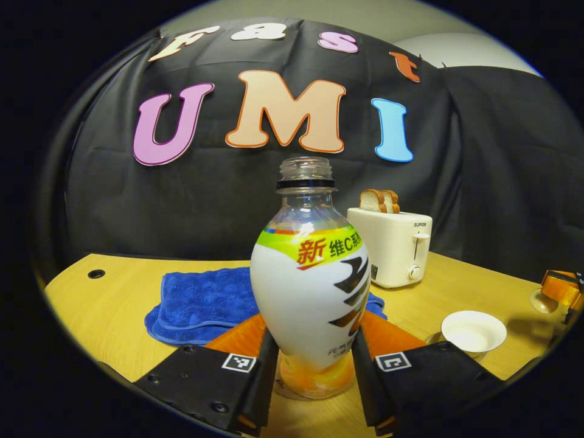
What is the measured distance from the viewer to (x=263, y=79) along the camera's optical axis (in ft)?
1.646

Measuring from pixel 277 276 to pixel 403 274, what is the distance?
39.2 cm

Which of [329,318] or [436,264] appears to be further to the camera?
[436,264]

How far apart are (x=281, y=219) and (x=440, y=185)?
97.3 centimetres

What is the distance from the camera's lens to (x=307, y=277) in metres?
0.073

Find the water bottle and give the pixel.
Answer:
(312, 291)

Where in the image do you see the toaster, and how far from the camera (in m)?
(392, 243), 0.364 m

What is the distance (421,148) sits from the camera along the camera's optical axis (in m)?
0.684

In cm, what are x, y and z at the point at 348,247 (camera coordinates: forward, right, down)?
(8.0, 2.4, 1.4)

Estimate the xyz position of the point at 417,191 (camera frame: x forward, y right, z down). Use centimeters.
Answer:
(69.8, 52.6, -13.8)

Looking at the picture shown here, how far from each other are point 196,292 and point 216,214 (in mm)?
361

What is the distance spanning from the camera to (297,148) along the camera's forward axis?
592 mm

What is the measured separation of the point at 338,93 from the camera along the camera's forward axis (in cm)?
58.6

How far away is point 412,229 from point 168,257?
2.323 ft

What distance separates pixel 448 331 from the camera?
12.5cm

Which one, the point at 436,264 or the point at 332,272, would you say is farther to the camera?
the point at 436,264

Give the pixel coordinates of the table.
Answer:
(108, 305)

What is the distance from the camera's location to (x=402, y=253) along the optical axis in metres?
0.359

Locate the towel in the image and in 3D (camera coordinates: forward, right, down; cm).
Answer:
(201, 298), at (24.0, -13.6, 12.8)

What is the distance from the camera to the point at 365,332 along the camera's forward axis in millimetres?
87

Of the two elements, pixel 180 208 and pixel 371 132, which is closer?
pixel 180 208
